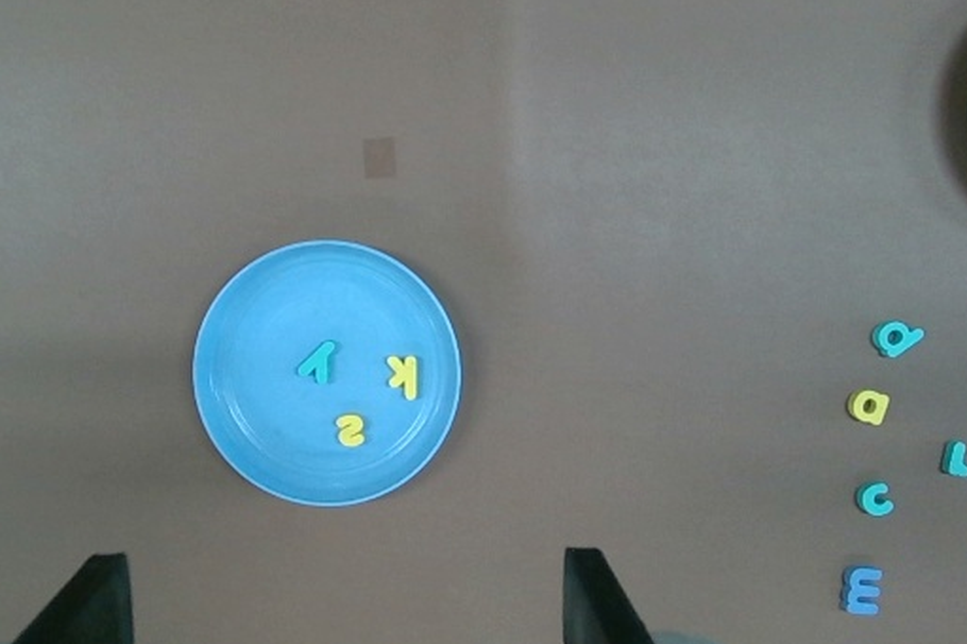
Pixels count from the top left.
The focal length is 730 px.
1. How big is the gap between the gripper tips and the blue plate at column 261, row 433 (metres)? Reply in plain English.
Distance from the fingertips to the blue plate at column 261, row 433: 0.411 m.
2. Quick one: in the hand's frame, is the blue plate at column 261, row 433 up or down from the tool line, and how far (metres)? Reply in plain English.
It's 0.084 m down.
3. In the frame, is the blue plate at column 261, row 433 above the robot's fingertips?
Yes.
